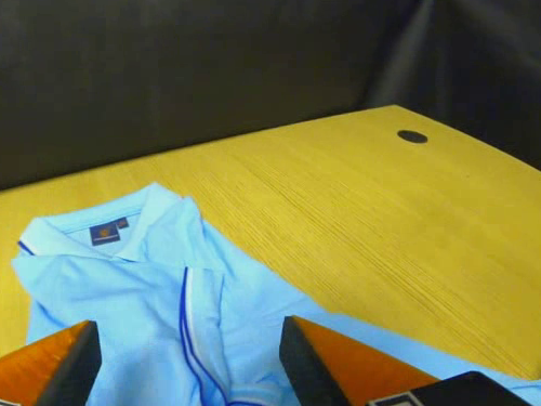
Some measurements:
- Need to know how much deeper the collar near (107, 228) is than the sleeve near (210, 334). (Unit: cm) Digits only.
= 8.2
- Find the depth of the yellow wooden table near (419, 224). (Unit: cm) Digits only.
= 31.6
- I want to know how far the sleeve near (210, 334) is from the collar near (107, 228). (Unit: cm) Digits only.
= 15.2
- Is distance camera to the black cloth wall near (41, 63) smaller than 49 cm?
= Yes.
- What's the camera depth reading for the surface at (143, 149)? (Unit: cm) Digits only.
= 40.6
- What's the depth of the surface at (108, 123) in this frame? (Unit: cm) Digits only.
= 36.1
- For this image, determine the depth of the surface at (248, 212). (Unit: cm) Digits only.
= 32.1
